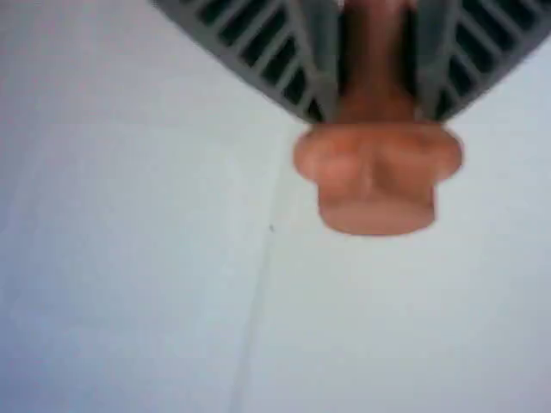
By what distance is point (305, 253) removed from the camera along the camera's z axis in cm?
22.5

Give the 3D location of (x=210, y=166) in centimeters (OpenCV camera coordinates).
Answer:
(-3.5, -2.2, 21.2)

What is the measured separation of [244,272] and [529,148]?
6.52 inches

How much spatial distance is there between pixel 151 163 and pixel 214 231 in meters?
0.052

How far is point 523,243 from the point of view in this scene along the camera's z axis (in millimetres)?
213

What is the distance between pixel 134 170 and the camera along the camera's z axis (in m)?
0.217

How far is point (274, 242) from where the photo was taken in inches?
8.82

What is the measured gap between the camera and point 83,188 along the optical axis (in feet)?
0.729

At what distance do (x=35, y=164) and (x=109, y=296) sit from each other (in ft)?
0.293

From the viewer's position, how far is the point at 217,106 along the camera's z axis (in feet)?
0.661

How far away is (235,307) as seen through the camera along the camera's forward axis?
0.792 ft

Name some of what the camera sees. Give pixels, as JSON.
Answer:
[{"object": "copper-coloured bolt", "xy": [374, 176]}]

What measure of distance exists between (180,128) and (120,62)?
0.141 ft

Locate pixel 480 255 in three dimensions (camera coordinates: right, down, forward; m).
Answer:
(0.114, 0.027, 0.217)

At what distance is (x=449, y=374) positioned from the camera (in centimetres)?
24.6
